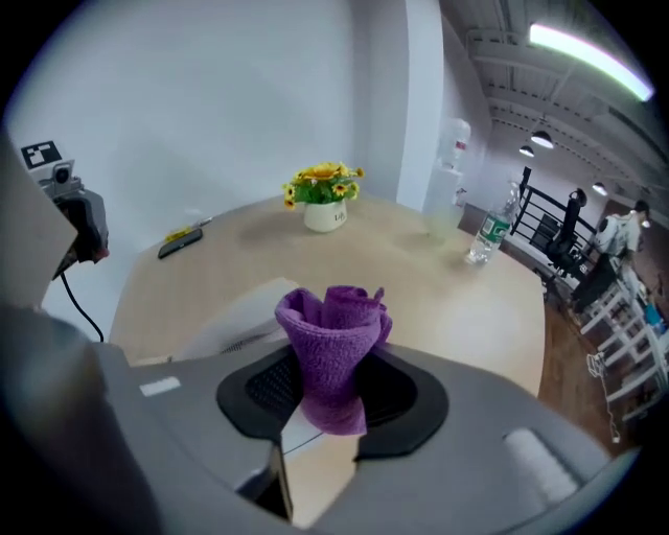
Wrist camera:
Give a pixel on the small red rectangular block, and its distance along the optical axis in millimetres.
Can't see any small red rectangular block.
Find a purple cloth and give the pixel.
(x=332, y=351)
